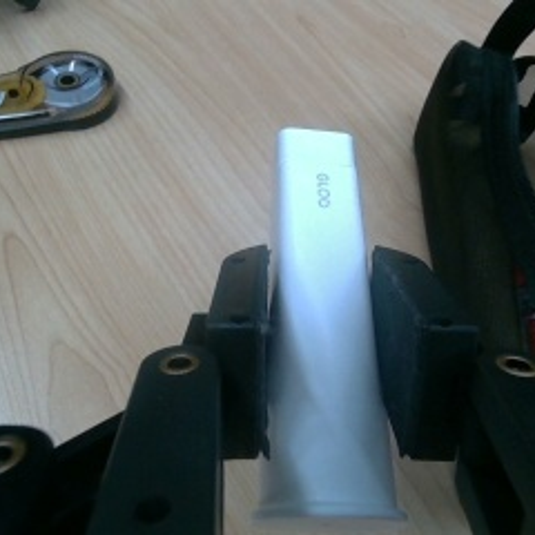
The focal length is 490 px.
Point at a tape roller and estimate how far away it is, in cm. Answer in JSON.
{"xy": [23, 96], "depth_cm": 24.2}
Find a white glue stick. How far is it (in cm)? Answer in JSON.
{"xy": [317, 324], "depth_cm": 9.5}
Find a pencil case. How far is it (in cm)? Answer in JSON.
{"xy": [518, 208], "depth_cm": 14.6}
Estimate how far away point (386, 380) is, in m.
0.088
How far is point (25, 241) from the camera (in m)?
0.210
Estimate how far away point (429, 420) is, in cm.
7.7
